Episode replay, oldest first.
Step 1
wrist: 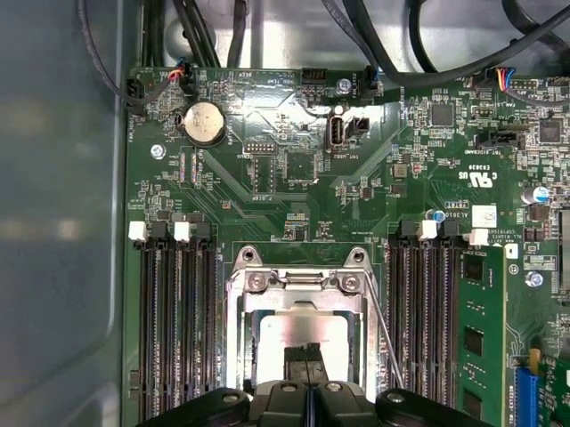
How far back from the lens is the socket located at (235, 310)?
0.175 meters.
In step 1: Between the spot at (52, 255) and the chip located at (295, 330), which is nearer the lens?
The spot at (52, 255).
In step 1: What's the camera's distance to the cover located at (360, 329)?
0.176 meters.
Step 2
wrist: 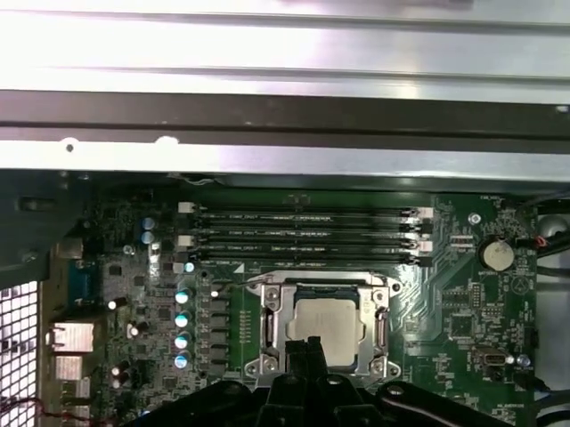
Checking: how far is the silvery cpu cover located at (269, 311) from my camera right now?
0.228 meters.
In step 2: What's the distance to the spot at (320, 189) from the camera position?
0.228 meters.
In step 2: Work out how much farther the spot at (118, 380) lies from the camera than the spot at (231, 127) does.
0.136 meters.
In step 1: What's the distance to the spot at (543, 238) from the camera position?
0.182 meters.
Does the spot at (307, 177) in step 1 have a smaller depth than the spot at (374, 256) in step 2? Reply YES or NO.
YES.
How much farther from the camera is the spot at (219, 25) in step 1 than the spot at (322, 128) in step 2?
0.115 meters.
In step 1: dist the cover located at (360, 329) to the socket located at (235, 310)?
0.063 meters.
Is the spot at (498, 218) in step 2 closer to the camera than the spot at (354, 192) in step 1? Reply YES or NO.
NO.
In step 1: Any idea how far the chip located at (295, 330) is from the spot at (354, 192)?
0.075 meters.
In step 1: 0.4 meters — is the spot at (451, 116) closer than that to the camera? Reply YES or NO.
YES.
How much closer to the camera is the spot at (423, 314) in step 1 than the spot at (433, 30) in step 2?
0.080 meters.
